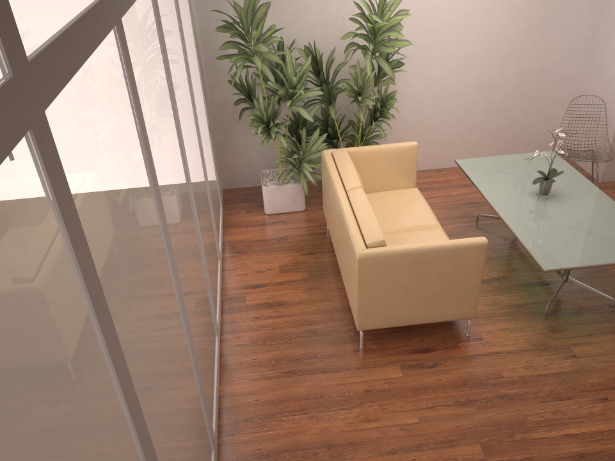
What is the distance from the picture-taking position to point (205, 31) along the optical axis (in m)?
5.59

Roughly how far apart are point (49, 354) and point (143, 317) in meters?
0.81

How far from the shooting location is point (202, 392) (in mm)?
2939

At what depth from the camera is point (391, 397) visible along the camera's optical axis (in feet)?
11.8

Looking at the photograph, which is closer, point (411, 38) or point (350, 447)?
point (350, 447)

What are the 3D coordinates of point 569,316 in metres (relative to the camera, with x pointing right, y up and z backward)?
(1.96, -0.64, -4.21)

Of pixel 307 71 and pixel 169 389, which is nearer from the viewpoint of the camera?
pixel 169 389

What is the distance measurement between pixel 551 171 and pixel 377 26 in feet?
6.12

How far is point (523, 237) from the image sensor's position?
4143 millimetres

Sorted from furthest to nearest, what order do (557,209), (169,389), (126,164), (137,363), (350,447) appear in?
(557,209), (350,447), (169,389), (126,164), (137,363)

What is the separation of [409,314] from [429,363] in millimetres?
363

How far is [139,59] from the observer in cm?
237

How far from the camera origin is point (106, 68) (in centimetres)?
181

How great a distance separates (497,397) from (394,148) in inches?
95.5

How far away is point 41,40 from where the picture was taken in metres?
1.27

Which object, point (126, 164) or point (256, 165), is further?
point (256, 165)

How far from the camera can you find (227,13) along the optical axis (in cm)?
553

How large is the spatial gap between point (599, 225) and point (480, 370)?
1456 mm

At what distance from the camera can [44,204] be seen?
1.15 meters

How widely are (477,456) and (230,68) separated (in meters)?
3.87

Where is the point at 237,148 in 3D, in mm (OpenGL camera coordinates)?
(-751, 871, -6191)

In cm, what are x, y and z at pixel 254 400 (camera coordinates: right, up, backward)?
(-35, -112, -362)

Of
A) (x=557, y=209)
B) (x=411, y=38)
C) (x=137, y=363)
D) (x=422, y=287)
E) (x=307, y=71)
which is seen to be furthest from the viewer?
(x=411, y=38)
